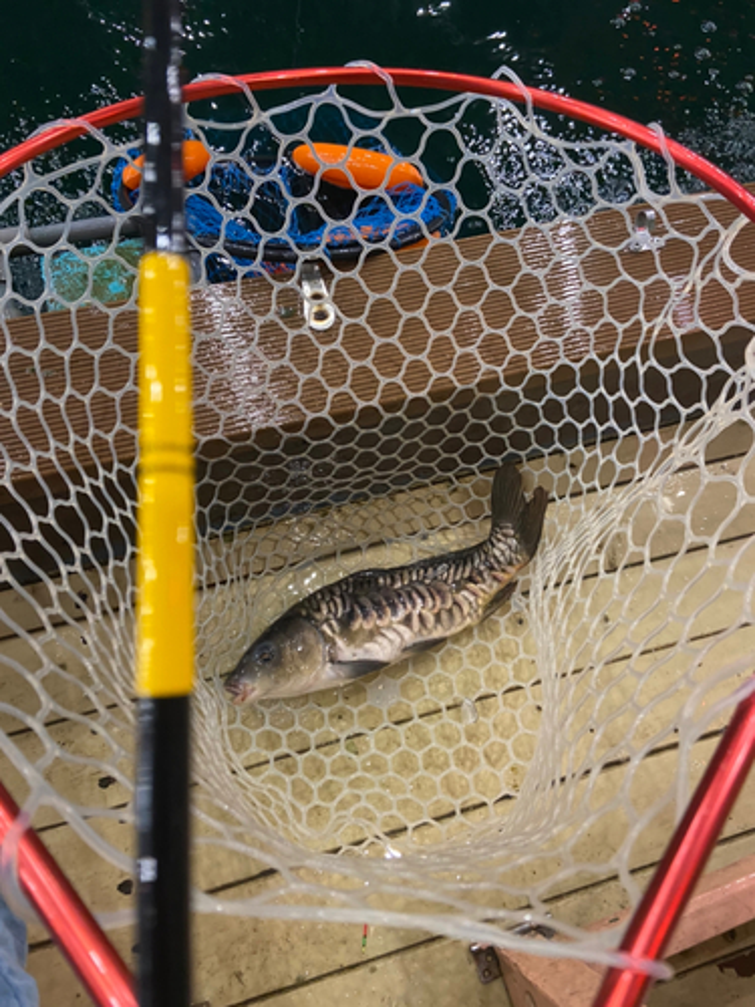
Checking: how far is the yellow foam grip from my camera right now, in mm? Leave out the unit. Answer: 423
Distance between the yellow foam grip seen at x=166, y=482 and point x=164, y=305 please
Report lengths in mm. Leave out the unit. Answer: 103
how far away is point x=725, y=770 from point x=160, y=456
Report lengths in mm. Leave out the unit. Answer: 380
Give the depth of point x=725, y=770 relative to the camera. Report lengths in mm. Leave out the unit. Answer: 470
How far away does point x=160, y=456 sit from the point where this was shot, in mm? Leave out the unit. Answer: 424
